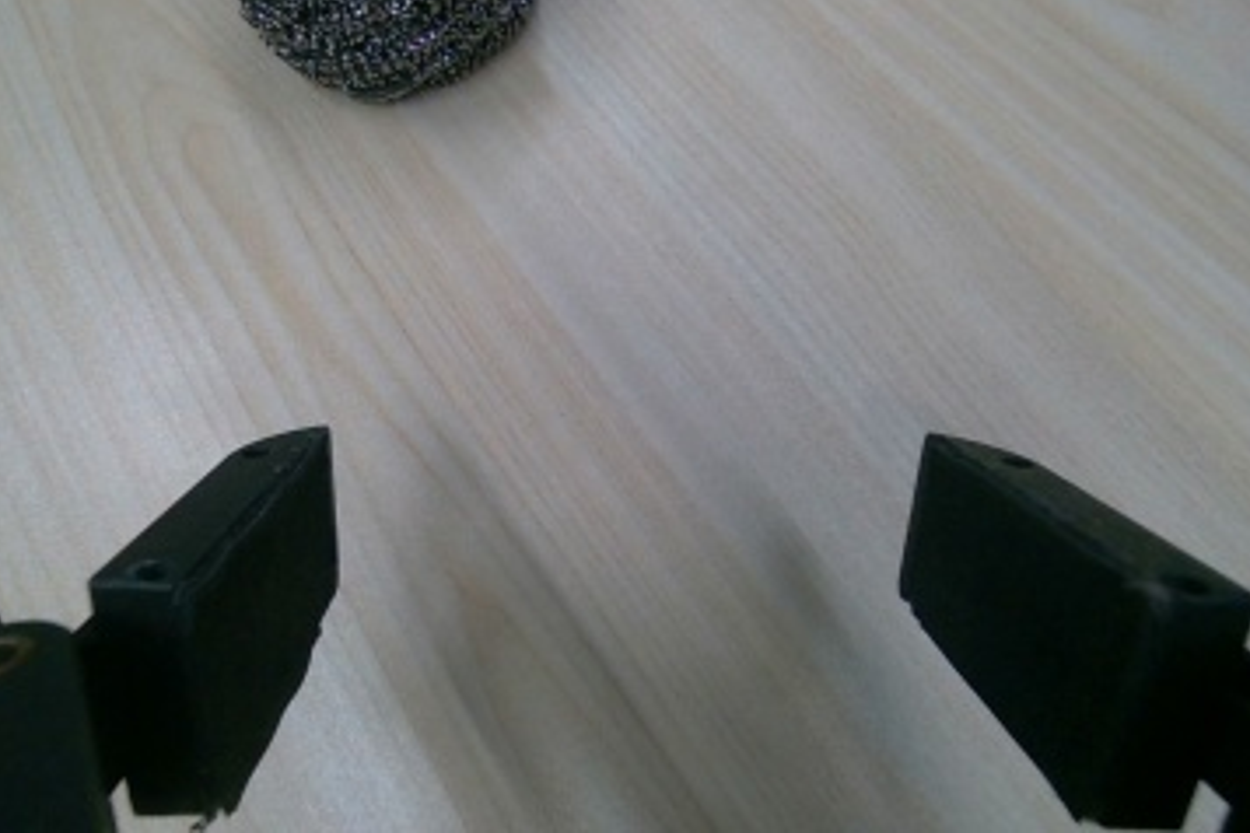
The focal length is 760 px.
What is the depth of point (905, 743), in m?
0.117
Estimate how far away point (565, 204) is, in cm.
14.2
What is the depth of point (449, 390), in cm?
13.4
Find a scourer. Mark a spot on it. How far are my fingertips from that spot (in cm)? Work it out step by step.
Where the fingertips would meet: pixel (605, 456), depth ≈ 11.2 cm
Scourer: pixel (386, 33), depth ≈ 12.9 cm
Forward = object depth − fingertip depth = 12.9 − 11.2 = 1.7 cm
Right of the fingertips ≈ -3.6 cm
Down from the fingertips ≈ -7.1 cm
Total distance = √(forward² + right² + down²) = √(1.7² + (-3.6)² + (-7.1)²) = 8.1 cm
